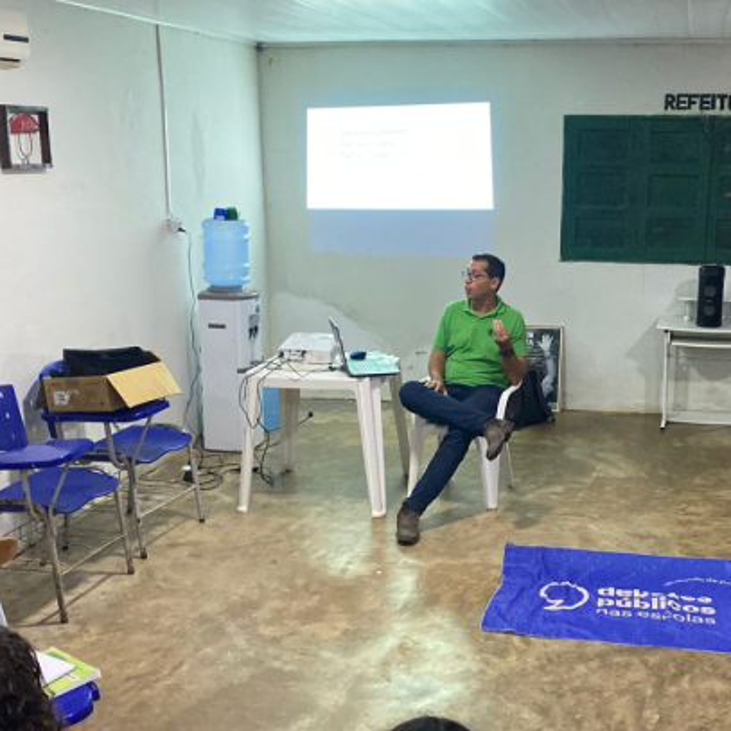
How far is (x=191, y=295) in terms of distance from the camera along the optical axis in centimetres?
639

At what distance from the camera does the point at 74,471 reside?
14.4 feet

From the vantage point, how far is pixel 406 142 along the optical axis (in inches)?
281

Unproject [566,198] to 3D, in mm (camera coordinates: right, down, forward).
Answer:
(1359, -1127, 6993)

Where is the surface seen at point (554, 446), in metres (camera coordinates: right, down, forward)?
(1.17, 0.50, 6.34)

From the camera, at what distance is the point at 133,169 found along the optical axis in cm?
562

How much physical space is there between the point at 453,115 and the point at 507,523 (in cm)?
322

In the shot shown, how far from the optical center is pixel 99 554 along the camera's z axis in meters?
4.66

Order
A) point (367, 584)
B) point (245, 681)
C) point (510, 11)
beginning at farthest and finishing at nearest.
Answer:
1. point (510, 11)
2. point (367, 584)
3. point (245, 681)

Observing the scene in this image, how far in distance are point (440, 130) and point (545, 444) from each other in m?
2.30

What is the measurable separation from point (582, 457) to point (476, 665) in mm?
2718

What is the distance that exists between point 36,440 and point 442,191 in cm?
353

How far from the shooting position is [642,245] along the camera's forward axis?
22.8 ft

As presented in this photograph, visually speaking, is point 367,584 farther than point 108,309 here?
No

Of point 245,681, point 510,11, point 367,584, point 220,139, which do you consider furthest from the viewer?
point 220,139

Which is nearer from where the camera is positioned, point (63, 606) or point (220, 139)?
point (63, 606)

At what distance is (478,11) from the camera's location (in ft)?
17.0

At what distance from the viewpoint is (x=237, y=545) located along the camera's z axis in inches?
187

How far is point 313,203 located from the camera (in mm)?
7401

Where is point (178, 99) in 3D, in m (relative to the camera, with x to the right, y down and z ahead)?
(-1.12, -1.59, 6.14)

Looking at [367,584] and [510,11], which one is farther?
[510,11]

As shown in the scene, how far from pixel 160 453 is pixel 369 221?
318 centimetres

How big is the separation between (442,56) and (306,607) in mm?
4296
